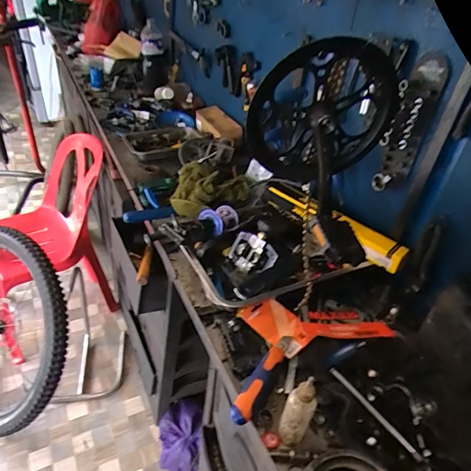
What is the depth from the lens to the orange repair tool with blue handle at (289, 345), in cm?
72.6
